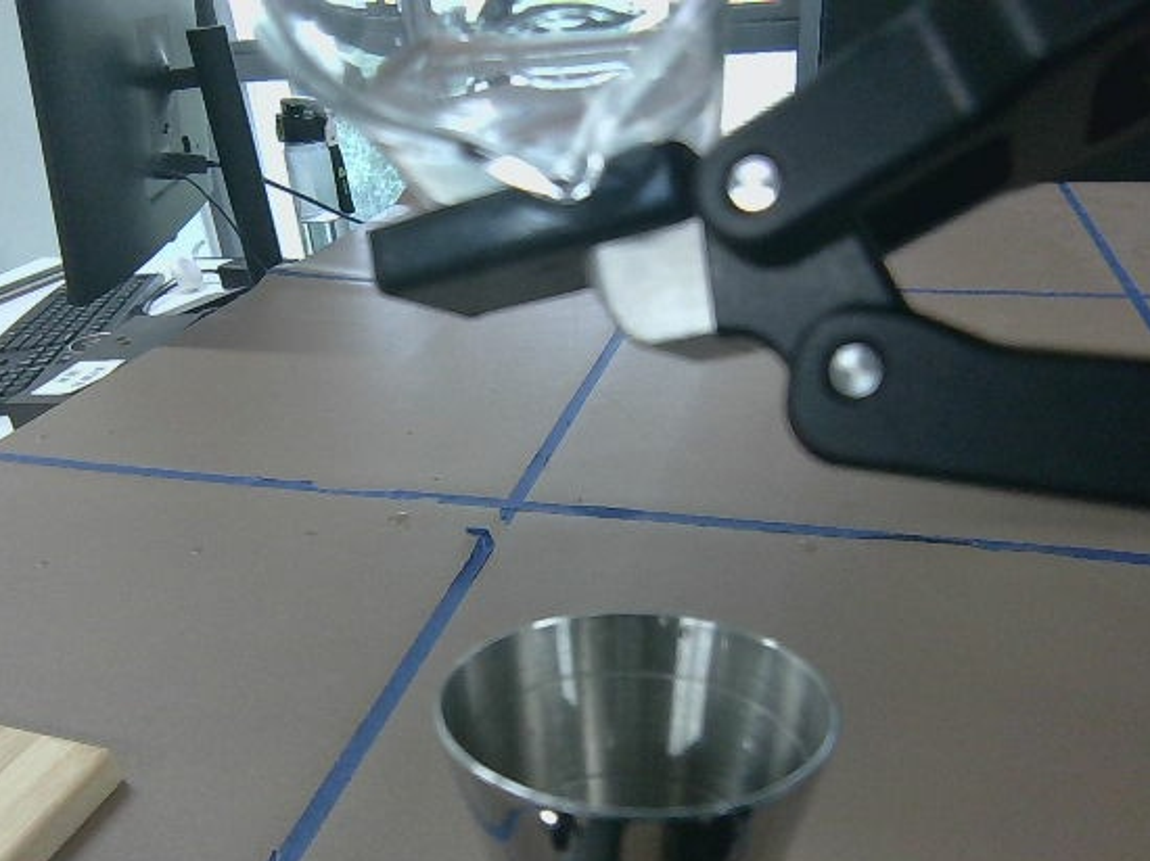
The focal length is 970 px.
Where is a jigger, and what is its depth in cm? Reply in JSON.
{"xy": [638, 753], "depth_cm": 20.5}
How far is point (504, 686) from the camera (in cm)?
19.6
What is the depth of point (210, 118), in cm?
101.8
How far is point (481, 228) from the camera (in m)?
0.111
